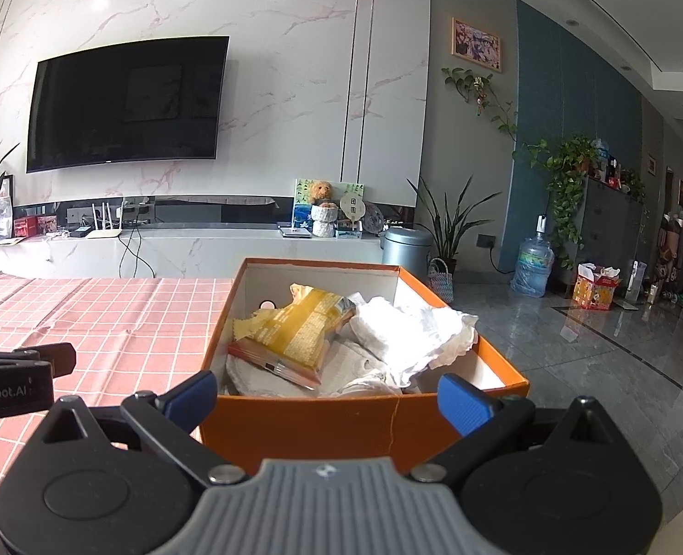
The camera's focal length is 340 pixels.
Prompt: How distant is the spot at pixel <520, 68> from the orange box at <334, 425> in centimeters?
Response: Around 277 centimeters

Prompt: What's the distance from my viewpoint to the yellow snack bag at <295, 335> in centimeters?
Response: Around 29 centimeters

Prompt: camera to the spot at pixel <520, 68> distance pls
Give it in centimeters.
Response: Around 196 centimeters

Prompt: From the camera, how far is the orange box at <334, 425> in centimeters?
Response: Around 18 centimeters

